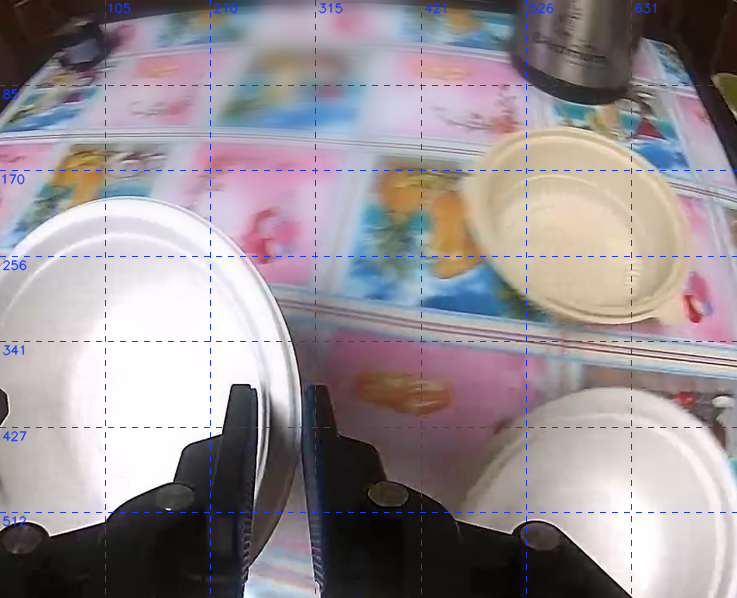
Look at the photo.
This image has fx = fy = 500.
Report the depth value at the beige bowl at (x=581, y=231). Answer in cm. 32.3 cm
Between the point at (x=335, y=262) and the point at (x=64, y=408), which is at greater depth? the point at (x=335, y=262)
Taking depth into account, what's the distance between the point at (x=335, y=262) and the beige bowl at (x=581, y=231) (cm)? 17.0 cm
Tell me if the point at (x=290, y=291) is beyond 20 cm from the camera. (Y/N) Y
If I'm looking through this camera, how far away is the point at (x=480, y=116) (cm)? 39.0 cm
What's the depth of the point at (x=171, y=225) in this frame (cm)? 14.7 cm
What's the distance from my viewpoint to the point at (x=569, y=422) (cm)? 20.3 cm
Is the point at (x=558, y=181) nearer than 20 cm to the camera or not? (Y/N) N
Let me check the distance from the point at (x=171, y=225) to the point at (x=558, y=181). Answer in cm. 27.7 cm
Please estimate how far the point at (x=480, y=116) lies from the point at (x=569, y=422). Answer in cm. 27.4 cm
